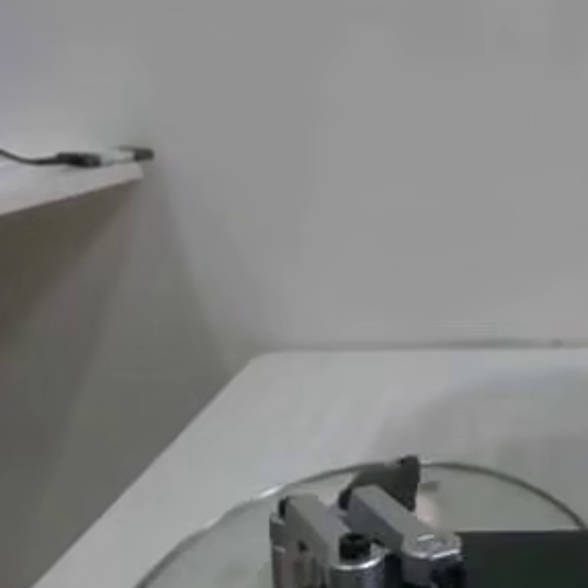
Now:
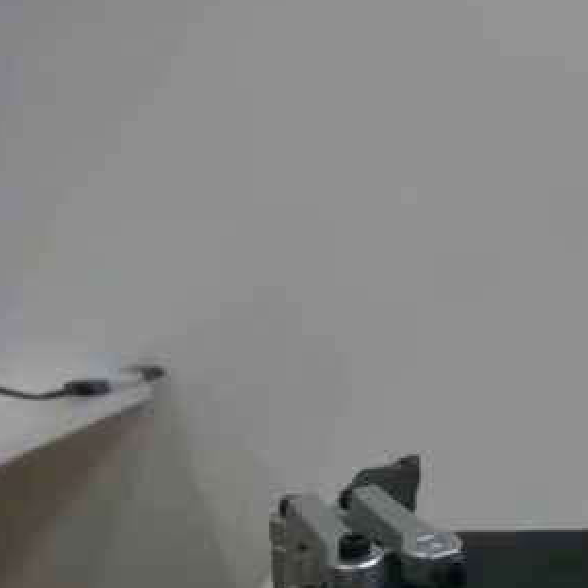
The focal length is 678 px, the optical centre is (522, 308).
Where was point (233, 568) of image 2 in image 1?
[221, 345]
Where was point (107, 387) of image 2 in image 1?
[99, 162]
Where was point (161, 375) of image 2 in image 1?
[151, 157]
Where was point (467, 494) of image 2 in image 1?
[442, 297]
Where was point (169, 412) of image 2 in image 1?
[159, 193]
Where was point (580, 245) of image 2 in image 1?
[573, 62]
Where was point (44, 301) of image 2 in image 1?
[30, 68]
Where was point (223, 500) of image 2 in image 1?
[211, 282]
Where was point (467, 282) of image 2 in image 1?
[457, 89]
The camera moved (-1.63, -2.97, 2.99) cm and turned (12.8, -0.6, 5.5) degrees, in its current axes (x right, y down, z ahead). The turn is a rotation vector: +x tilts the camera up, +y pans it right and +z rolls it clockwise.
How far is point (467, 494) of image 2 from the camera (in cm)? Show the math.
In image 1: (442, 297)
Lens distortion: small
Without the rotation = (442, 297) rotated by (-12.8, 0.6, -5.5) degrees = (454, 458)
Parallax in y = 458 - 494 = -36 px
Pixels from centre = 458 - 308 = 150 px
Depth = (focal length * move down - pixels from centre * move ahead) / parallax = (678 * (-2.97) - 150 * 2.99) / (-36) = (-2013.66 - 448.5) / (-36) = -2462.16 / (-36) = 68.4 cm
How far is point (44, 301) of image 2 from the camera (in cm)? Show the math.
In image 1: (30, 68)
Lens distortion: too large to triangulate
Depth by eye ≈ 65.5 cm
